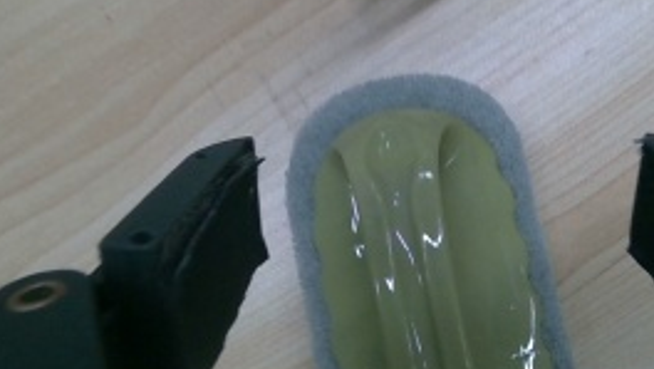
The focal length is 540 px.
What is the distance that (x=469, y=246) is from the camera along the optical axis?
0.464 feet

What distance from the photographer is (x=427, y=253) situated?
0.141 metres

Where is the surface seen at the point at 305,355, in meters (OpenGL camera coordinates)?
(-0.007, -0.060, -0.198)

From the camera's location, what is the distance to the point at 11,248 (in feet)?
0.746

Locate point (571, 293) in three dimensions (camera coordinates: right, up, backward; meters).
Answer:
(0.083, -0.037, -0.178)

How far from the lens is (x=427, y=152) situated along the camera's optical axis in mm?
142

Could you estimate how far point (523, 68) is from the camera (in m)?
0.186

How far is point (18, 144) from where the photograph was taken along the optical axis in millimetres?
230

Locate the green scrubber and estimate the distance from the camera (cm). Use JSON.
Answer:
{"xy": [429, 276], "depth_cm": 14.1}

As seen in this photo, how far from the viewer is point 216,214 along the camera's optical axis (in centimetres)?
8.2

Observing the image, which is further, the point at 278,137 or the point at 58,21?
the point at 58,21

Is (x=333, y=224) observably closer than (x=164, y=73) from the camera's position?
Yes

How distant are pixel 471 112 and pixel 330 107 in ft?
0.170

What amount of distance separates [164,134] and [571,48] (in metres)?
0.157

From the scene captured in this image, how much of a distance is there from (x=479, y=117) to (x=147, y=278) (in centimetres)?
14.3

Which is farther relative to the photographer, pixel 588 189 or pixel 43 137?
pixel 43 137

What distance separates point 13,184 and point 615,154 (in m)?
0.230

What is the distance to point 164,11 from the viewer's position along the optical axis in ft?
0.721
